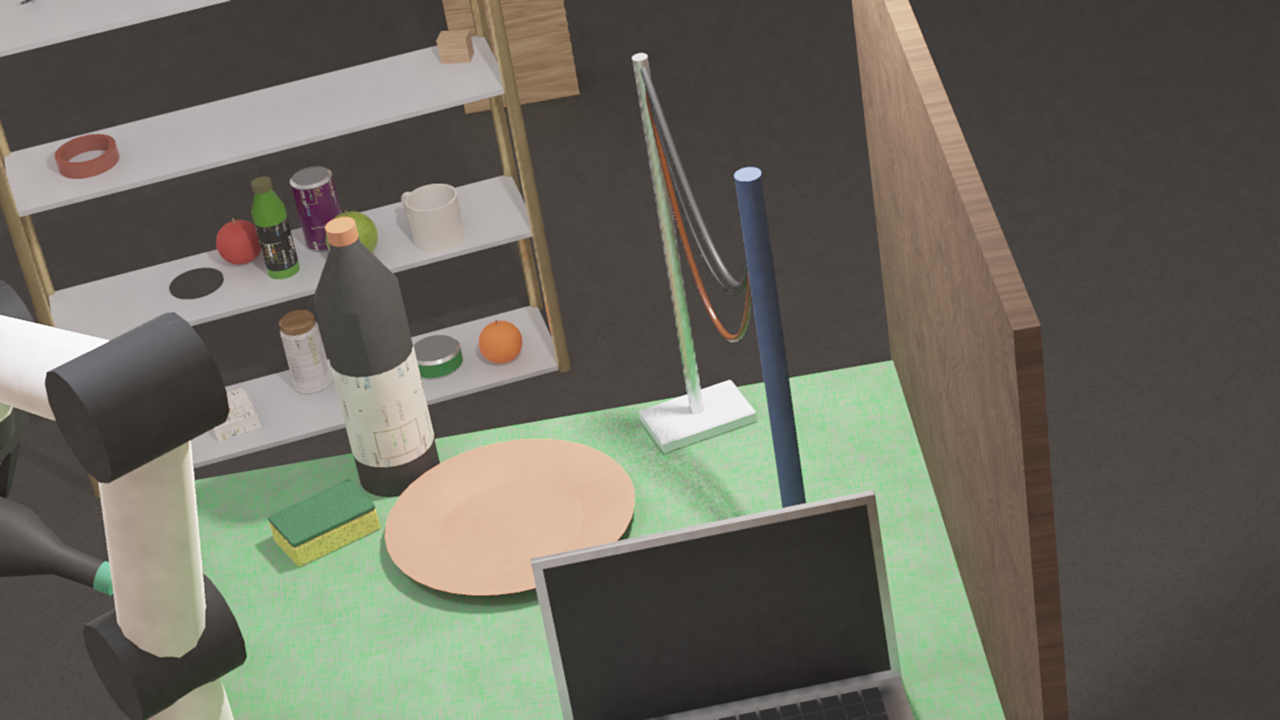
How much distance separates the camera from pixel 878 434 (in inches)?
108.09

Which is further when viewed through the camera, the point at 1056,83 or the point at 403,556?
the point at 1056,83

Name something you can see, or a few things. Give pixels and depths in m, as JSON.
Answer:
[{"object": "plate", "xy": [506, 514], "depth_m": 2.717}, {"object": "sponge", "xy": [324, 522], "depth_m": 2.704}]

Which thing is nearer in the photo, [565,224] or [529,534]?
[529,534]

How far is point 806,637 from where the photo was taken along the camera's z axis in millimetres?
2383

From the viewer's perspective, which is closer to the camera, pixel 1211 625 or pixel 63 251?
pixel 1211 625

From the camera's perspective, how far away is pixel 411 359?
8.918ft

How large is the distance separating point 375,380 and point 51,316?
1396 mm

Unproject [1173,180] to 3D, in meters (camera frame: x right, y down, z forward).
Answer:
(0.901, -0.303, 4.440)

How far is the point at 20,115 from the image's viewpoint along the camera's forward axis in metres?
5.278

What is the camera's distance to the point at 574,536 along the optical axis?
266.9 cm

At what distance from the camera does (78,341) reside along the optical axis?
84.43 inches

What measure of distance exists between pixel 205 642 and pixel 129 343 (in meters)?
0.361

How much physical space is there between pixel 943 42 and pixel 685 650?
2784 millimetres

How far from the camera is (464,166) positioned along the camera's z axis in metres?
4.838

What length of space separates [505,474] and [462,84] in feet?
4.369

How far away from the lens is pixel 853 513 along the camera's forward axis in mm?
2339

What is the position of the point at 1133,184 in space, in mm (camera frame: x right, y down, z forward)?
(835, -297, 4448)
